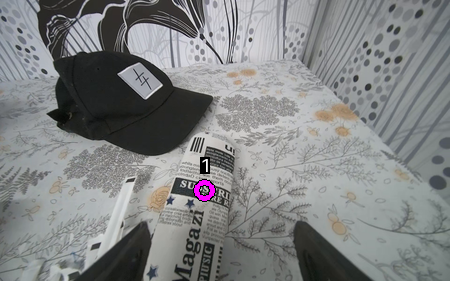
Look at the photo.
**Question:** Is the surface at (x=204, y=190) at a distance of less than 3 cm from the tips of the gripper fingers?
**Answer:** No

